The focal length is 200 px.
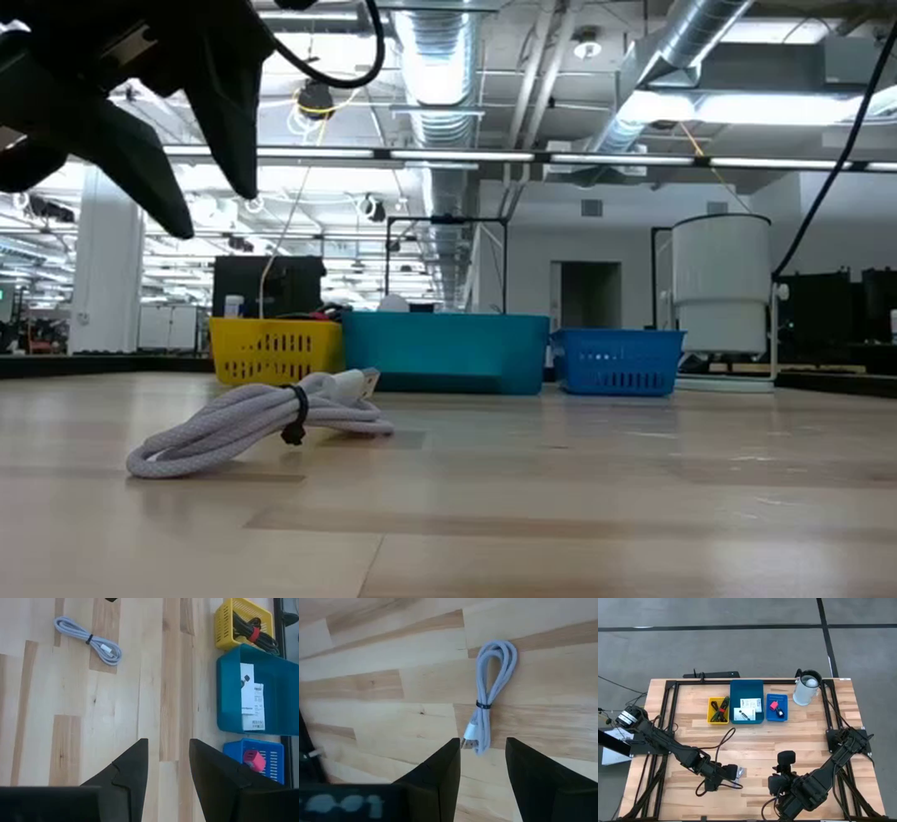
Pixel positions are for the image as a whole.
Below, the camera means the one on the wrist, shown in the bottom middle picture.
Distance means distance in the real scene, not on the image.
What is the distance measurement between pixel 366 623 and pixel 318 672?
0.18 m

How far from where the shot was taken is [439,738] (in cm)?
24.3

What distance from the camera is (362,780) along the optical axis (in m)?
0.41

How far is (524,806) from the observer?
3.13 inches

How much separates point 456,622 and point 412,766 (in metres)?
0.20

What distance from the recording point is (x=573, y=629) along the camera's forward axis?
0.433ft

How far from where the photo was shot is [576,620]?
0.13m

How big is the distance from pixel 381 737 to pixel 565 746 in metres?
0.26

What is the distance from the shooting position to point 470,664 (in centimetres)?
18.9

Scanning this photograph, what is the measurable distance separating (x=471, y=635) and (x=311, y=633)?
12.05 inches

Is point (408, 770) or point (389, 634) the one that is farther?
point (408, 770)

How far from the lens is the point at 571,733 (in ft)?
0.50

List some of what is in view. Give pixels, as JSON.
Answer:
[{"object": "coiled grey-white cable", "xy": [491, 682]}]

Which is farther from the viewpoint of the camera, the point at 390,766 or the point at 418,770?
the point at 390,766

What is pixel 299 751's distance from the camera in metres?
0.51

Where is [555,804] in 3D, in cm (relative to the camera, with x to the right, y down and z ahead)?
(3.2, 2.8, 5.6)

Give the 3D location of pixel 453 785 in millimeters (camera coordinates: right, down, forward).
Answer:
(2, 30, 81)

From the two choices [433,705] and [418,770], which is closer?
[418,770]
